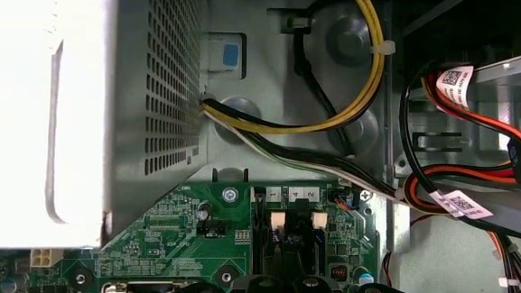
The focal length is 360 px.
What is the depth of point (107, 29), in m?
0.050
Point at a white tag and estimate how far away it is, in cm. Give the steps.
Position in the image: (452, 83)
Opposite edges: (451, 101), (456, 67)
Size in the image = √((456 − 451)² + (101 − 67)²) = 34 px
True size ≈ 1.4 cm
Distance from the camera = focal length × true size ÷ size in the image = 360 × 1.4 ÷ 34 = 14.8 cm
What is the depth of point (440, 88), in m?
0.147
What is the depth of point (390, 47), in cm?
13.0
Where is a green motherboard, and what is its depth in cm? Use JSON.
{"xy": [193, 236], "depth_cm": 18.8}
